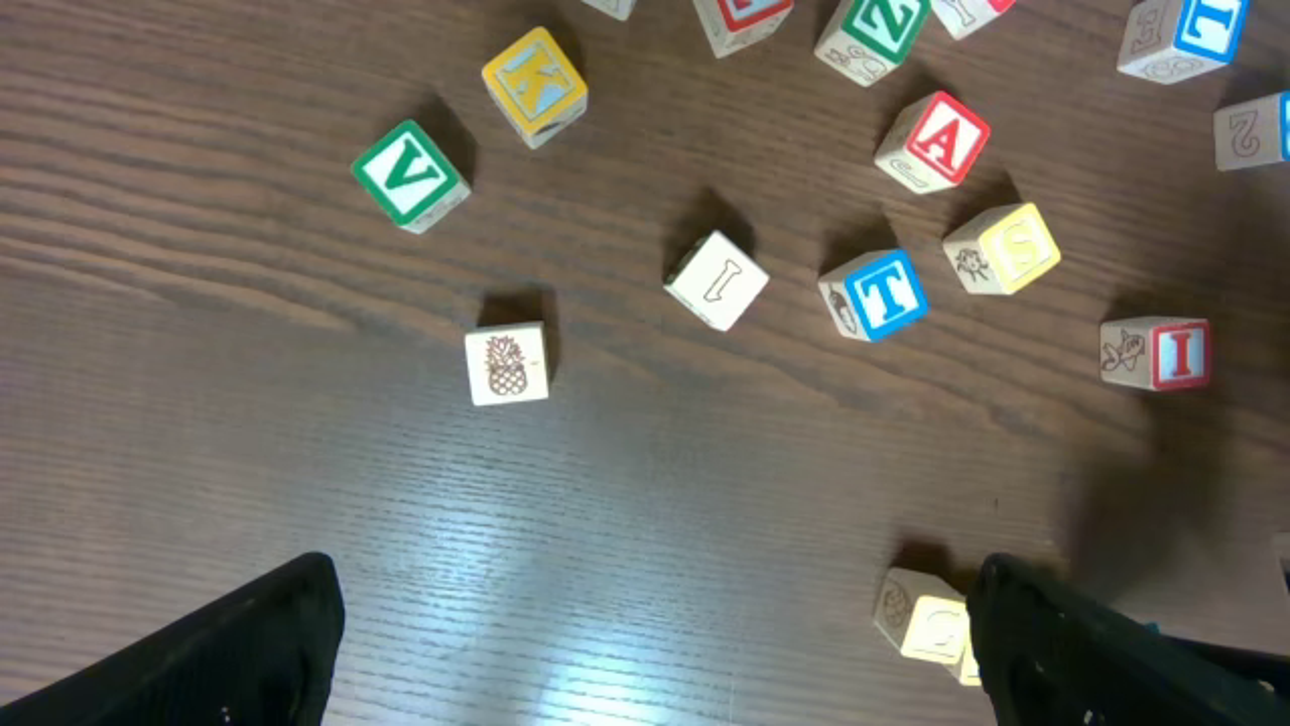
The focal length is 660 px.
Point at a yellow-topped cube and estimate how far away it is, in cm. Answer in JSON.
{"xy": [535, 83], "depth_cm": 25.0}
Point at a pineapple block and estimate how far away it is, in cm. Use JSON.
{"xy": [508, 345], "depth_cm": 26.1}
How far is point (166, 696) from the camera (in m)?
0.07
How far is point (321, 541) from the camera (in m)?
0.29
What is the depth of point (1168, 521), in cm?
34.2
